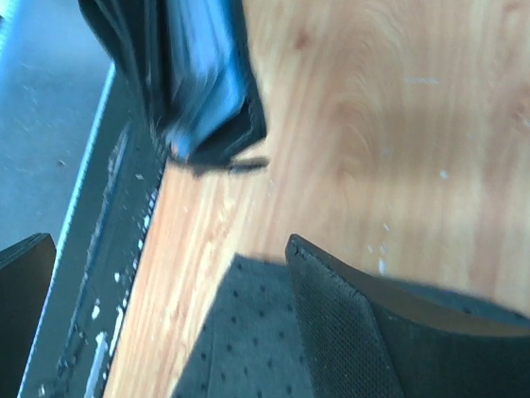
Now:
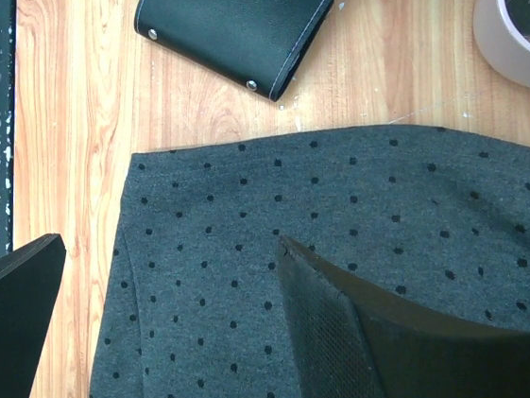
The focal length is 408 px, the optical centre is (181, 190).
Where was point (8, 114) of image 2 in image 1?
[154, 192]
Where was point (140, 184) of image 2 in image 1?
[235, 279]
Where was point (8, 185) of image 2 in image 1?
[140, 246]
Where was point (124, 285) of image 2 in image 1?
[203, 356]
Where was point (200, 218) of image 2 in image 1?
[277, 323]
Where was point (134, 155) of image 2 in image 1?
[236, 255]
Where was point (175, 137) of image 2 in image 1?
[274, 248]
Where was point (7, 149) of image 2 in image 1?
[146, 218]
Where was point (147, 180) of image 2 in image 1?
[241, 278]
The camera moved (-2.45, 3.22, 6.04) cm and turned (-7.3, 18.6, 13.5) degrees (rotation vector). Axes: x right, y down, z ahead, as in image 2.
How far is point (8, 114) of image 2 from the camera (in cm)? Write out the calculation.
In image 1: (154, 192)
Lens distortion: small
With the camera's turn undone = (154, 192) rotated by (7.3, -18.6, -13.5) degrees = (8, 161)
Parallax in y = 161 − 114 = 47 px
Pixels from centre = 161 − 190 = -29 px
Depth = (focal length × move down − pixels from centre × move ahead) / parallax = (408 × 3.22 − (-29) × 6.04) / 47 = (1313.76 − (-175.16)) / 47 = 1488.92 / 47 = 31.7 cm
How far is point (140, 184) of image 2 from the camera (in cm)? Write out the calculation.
In image 1: (235, 279)
Lens distortion: small
With the camera's turn undone = (235, 279) rotated by (7.3, -18.6, -13.5) degrees = (116, 227)
Parallax in y = 227 − 184 = 43 px
Pixels from centre = 227 − 190 = 37 px
Depth = (focal length × move down − pixels from centre × move ahead) / parallax = (408 × 3.22 − 37 × 6.04) / 43 = (1313.76 − 223.48) / 43 = 1090.28 / 43 = 25.4 cm
